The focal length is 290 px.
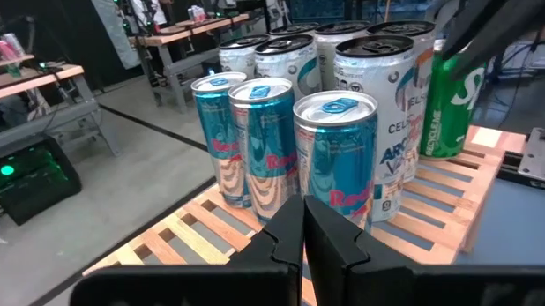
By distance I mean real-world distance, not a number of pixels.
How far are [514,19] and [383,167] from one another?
12.5cm

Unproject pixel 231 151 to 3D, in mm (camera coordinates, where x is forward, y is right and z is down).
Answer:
(274, -39, -2)

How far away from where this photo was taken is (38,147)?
2.104 metres

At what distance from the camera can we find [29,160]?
2.073 m

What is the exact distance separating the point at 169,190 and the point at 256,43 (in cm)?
196.6

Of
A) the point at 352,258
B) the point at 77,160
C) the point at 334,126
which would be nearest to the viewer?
the point at 352,258

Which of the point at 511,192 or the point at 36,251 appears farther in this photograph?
the point at 36,251

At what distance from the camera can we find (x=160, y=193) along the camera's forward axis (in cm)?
205.6

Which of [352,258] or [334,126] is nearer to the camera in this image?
[352,258]

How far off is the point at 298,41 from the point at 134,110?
3.797 metres

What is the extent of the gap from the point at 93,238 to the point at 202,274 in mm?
2132

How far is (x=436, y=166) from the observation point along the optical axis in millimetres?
316

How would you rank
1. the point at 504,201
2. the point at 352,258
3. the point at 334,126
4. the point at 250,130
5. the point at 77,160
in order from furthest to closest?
the point at 77,160 > the point at 504,201 > the point at 250,130 > the point at 334,126 > the point at 352,258

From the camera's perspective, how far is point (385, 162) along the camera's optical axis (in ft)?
0.763

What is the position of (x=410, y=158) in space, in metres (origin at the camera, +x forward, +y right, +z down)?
(0.283, 0.138, 0.005)

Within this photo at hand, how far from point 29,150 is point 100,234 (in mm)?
896

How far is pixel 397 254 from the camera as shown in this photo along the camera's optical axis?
0.201 ft

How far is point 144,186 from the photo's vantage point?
217.1 centimetres

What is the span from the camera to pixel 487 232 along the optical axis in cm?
44.0

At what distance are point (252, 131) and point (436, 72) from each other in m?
0.193

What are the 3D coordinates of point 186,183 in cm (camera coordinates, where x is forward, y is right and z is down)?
(211.2, -63.6, 22.9)

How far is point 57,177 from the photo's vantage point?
218.9 cm

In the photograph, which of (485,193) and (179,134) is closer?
(485,193)
